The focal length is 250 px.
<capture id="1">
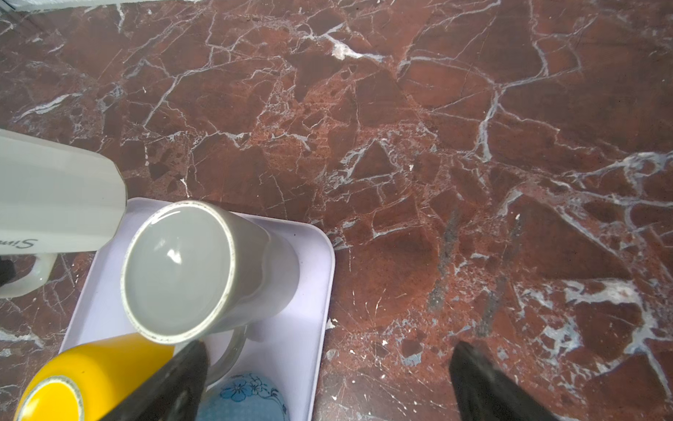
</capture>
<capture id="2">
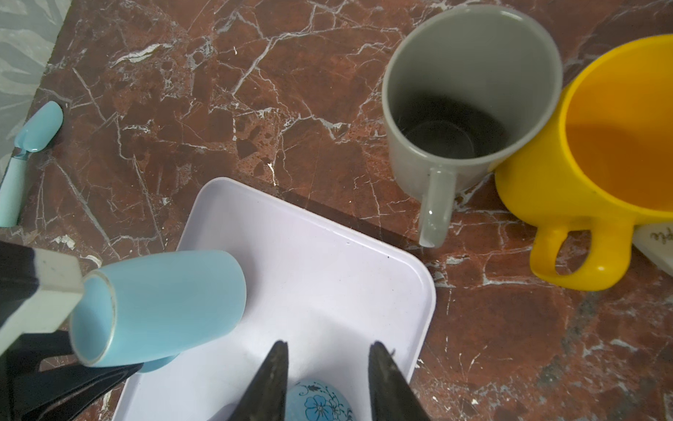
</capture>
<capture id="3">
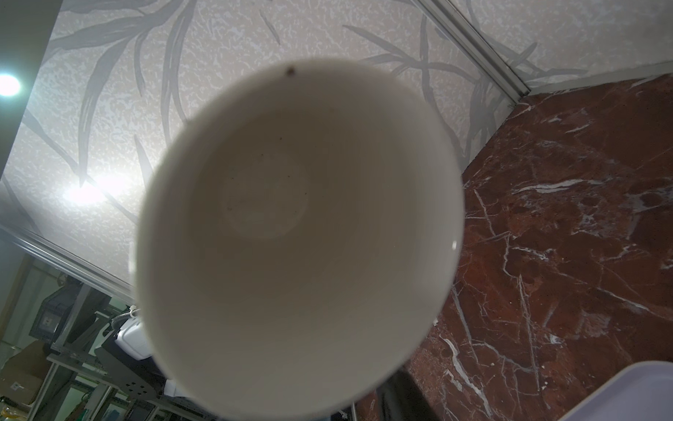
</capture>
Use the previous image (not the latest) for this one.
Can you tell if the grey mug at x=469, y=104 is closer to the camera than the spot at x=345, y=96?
yes

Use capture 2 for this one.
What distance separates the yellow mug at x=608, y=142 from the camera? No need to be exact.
190 mm

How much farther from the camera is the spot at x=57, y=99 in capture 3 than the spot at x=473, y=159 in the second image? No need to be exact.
421 mm

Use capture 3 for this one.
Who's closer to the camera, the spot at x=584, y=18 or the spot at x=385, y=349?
the spot at x=385, y=349

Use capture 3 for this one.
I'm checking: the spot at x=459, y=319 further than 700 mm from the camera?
no

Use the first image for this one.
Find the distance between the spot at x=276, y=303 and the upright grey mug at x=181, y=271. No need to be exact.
92 mm

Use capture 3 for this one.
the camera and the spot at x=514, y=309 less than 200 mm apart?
no

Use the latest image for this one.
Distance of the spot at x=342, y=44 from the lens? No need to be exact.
588 mm

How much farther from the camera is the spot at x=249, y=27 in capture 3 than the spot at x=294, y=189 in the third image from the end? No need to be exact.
288 mm

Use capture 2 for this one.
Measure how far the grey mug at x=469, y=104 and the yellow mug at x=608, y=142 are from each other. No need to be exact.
98 mm

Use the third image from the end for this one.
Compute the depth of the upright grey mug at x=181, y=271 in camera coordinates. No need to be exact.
139 mm

